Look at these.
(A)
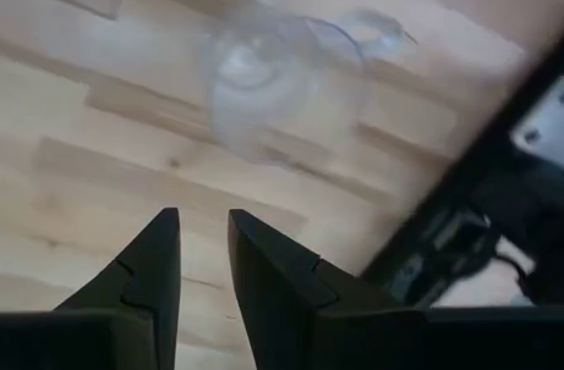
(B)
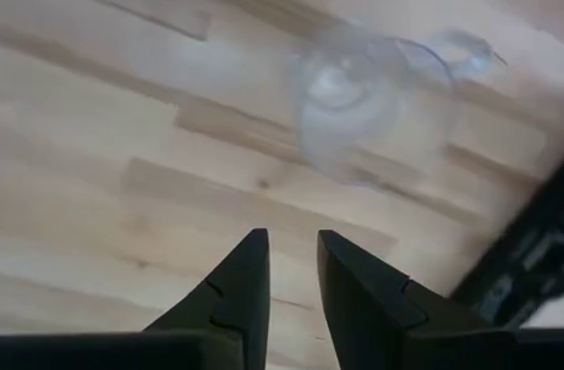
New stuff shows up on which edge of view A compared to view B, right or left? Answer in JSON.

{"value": "right"}

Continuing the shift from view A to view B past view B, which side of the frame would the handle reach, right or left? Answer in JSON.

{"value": "right"}

